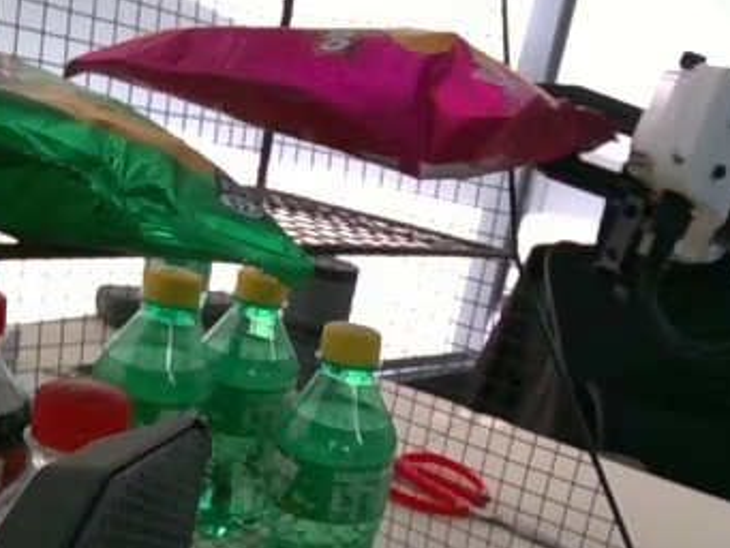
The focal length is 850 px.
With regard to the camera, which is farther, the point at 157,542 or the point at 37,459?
the point at 37,459

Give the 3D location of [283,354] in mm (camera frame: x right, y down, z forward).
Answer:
(-47, 47, 484)

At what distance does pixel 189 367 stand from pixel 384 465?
0.357 ft

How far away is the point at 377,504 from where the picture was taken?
403 millimetres

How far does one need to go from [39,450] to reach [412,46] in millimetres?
188

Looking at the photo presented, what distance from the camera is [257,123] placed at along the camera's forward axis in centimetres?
33.4

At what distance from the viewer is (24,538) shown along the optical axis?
6.7cm

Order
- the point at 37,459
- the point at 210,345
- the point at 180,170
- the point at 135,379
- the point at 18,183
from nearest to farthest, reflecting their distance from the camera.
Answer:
1. the point at 18,183
2. the point at 180,170
3. the point at 37,459
4. the point at 135,379
5. the point at 210,345

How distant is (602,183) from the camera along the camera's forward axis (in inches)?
14.46

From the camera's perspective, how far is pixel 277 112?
1.071 feet

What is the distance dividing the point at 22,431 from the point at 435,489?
0.340 m

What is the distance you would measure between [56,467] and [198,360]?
1.168 ft

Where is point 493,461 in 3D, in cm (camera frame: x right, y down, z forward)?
(11.1, 16.3, 71.6)

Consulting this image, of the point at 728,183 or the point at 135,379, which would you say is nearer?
the point at 728,183

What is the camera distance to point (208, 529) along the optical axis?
0.483 m

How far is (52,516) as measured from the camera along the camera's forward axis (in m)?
0.070

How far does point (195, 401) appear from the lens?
0.424m

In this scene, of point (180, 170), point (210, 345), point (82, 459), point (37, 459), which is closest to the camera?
point (82, 459)

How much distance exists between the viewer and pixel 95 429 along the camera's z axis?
263 millimetres

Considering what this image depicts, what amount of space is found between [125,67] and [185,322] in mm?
138

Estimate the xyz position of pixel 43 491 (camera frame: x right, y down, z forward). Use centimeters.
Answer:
(-2.8, 1.9, 7.4)

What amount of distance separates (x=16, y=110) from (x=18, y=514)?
0.145 m

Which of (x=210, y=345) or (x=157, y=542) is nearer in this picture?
(x=157, y=542)
